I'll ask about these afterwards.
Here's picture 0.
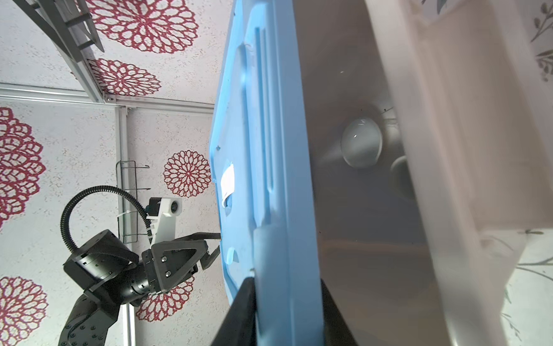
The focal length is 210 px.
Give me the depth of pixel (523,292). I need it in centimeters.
About 17.1 centimeters.
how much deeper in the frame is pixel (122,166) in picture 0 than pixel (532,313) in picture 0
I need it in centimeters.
About 54.1 centimeters.
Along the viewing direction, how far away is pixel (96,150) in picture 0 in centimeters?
About 70.1 centimeters.
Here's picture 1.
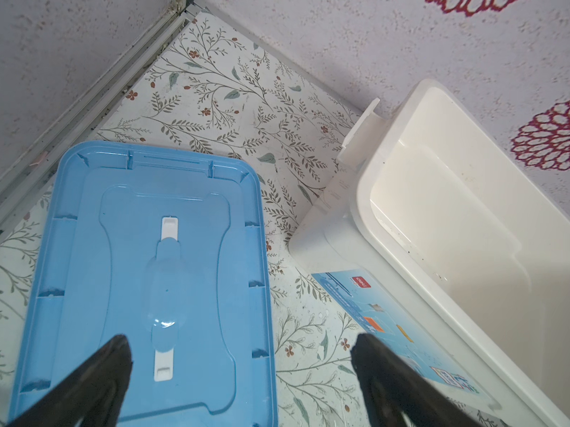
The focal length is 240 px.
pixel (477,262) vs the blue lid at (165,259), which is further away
Pixel (477,262).
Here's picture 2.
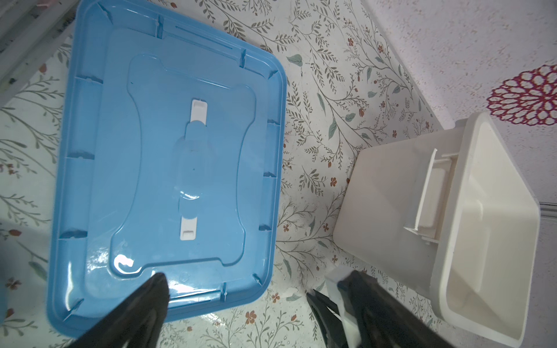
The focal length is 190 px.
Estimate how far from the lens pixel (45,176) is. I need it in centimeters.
About 19.2 centimeters.
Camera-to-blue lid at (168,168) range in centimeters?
About 23.5 centimeters.
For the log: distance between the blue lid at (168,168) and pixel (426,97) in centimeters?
About 63.2 centimeters.
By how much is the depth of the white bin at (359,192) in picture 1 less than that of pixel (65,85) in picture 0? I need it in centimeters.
43.6 centimeters.
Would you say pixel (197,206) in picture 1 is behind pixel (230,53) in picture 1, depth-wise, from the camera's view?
No.
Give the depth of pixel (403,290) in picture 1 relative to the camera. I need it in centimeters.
About 23.1 centimeters.
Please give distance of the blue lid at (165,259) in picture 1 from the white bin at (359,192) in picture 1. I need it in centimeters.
About 21.8 centimeters.
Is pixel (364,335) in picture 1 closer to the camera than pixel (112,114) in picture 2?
Yes.
